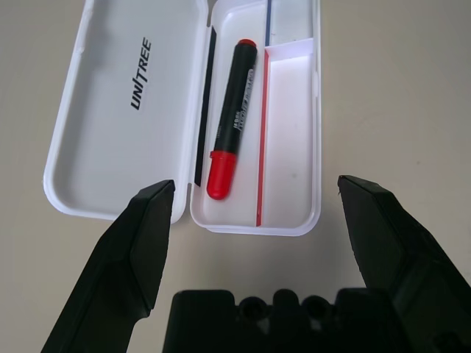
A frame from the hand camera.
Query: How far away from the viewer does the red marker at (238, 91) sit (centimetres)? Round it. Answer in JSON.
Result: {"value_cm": 21}
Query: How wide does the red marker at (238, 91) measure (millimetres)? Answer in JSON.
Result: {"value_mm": 18}
